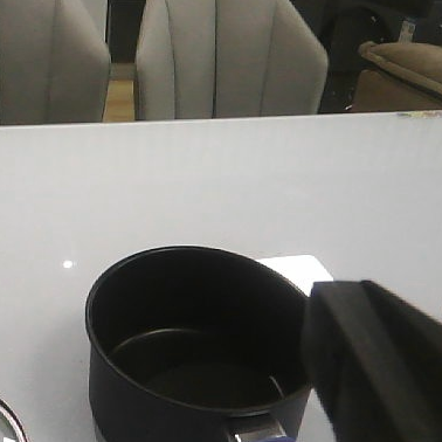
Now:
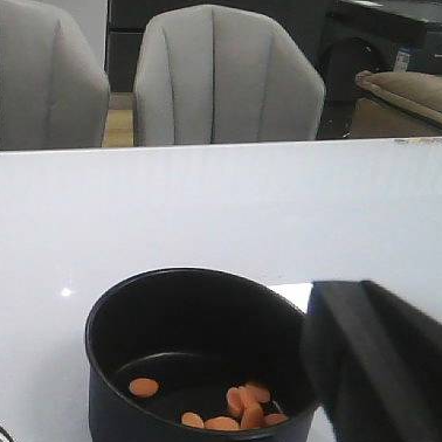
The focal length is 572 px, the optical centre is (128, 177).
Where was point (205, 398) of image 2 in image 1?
[203, 374]
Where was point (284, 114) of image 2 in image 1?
[287, 86]
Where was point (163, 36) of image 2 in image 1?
[165, 6]
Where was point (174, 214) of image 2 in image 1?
[175, 190]
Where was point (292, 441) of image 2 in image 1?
[289, 416]
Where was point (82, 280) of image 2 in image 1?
[83, 256]
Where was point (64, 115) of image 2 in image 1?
[65, 87]
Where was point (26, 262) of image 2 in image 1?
[27, 238]
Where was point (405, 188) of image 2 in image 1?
[406, 163]
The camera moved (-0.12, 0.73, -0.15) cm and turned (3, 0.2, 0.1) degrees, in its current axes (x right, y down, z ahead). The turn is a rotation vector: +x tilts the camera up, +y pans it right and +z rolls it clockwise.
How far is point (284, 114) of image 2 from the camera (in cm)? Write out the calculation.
Match in image 1: (287, 86)
Lens distortion: small
Without the rotation = (287, 86) rotated by (-3, -0.2, -0.1) degrees = (284, 116)
Parallax in y = 116 - 114 = 2 px, too small to triangulate
Estimated depth ≈ 141.1 cm
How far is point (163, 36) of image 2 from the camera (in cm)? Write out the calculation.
Match in image 1: (165, 6)
Lens distortion: small
Without the rotation = (165, 6) rotated by (-3, -0.2, -0.1) degrees = (162, 38)
Parallax in y = 38 - 36 = 2 px, too small to triangulate
Estimated depth ≈ 136.2 cm
